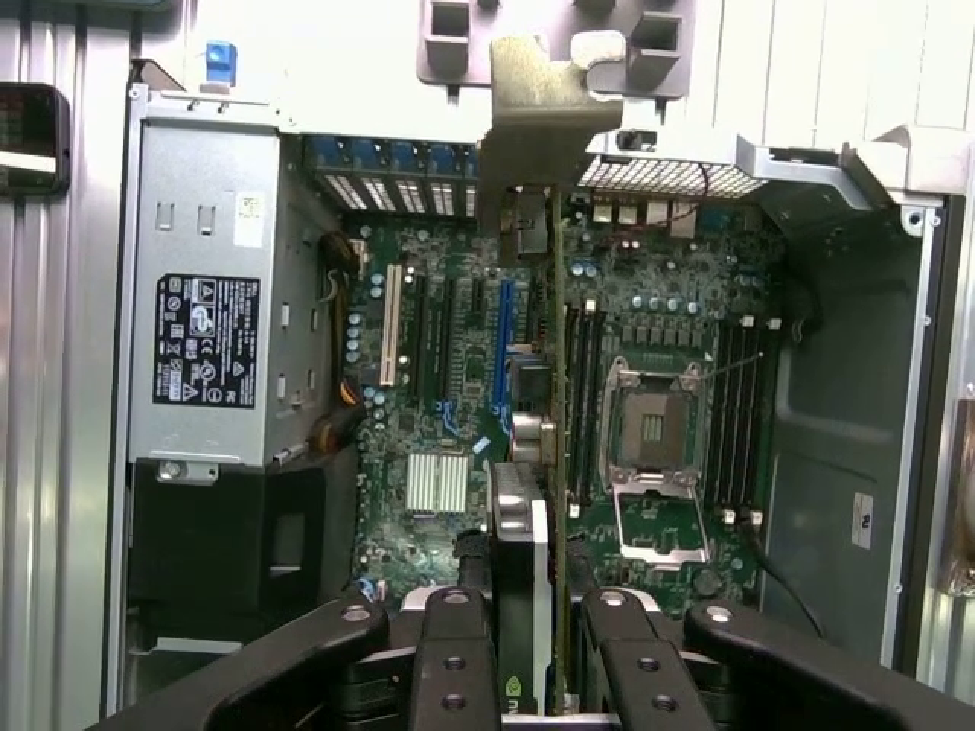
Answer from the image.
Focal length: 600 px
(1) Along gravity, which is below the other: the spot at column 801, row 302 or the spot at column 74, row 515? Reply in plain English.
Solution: Of the spot at column 801, row 302 and the spot at column 74, row 515, the spot at column 74, row 515 is lower.
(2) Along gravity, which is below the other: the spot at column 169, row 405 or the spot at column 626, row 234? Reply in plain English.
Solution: Of the spot at column 169, row 405 and the spot at column 626, row 234, the spot at column 626, row 234 is lower.
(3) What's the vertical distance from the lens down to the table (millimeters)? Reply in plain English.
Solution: The lens's height over the table is 459 millimetres.
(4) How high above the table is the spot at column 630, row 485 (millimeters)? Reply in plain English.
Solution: The spot at column 630, row 485 is 24 millimetres above the table.
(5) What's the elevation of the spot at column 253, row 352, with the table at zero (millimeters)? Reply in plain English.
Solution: The spot at column 253, row 352 is 162 millimetres above the table.
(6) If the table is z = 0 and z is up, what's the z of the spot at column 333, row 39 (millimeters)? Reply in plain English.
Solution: Measured up from the table, the spot at column 333, row 39 is at 0 millimetres.
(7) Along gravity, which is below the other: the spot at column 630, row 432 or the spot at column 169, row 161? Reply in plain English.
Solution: The one that's lower is the spot at column 630, row 432.
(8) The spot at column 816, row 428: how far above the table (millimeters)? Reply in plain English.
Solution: The spot at column 816, row 428 is 67 millimetres above the table.
